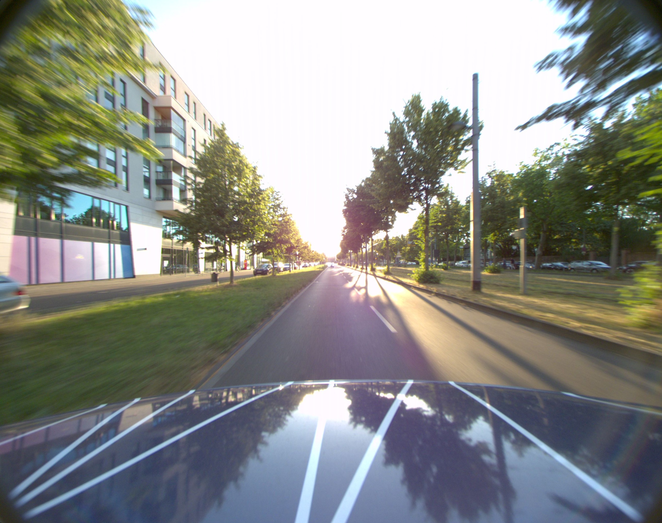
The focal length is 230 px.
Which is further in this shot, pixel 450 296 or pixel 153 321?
pixel 450 296

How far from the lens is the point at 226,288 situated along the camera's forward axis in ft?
44.0

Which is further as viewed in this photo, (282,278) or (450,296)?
(282,278)

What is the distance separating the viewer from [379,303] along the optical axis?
8.92 m

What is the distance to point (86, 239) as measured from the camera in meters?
18.3

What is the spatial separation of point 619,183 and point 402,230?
40368mm

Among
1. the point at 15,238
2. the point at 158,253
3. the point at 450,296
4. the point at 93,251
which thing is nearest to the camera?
the point at 450,296

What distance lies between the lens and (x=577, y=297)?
344 inches

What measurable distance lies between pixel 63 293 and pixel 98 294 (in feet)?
7.86

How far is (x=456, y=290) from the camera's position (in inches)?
449

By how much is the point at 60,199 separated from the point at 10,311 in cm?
303

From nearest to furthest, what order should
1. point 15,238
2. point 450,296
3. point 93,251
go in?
point 450,296 → point 15,238 → point 93,251

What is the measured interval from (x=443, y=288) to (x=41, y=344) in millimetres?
13501

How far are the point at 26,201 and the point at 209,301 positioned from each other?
206 inches

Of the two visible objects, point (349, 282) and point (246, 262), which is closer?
point (349, 282)

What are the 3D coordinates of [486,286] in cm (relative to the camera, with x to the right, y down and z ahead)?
(858, 126, 1297)

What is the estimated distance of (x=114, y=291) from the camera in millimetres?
13609

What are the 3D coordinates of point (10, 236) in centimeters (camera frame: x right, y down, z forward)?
(-1915, -162, 1385)

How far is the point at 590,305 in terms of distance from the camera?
744cm

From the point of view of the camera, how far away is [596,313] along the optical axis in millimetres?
6258

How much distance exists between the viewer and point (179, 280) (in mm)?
21763

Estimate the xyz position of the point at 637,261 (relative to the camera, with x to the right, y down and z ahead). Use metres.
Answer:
(40.13, -0.37, 30.53)

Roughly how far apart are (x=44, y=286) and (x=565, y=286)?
31653 mm
